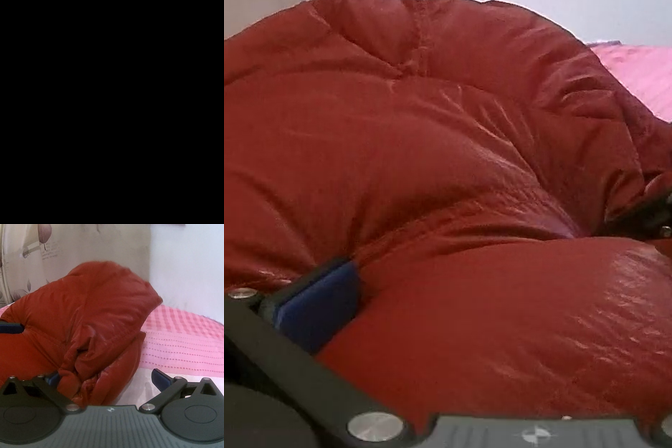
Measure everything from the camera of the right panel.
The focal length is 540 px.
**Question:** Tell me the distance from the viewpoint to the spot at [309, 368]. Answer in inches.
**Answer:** 3.2 inches.

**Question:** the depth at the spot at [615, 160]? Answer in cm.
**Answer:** 20.0 centimeters.

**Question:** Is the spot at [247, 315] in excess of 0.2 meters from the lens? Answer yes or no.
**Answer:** No.

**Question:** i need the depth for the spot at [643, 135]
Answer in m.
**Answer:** 0.206 meters.

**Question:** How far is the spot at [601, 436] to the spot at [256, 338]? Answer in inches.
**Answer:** 2.3 inches.

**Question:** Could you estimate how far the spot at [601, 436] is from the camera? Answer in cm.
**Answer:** 6.2 centimeters.

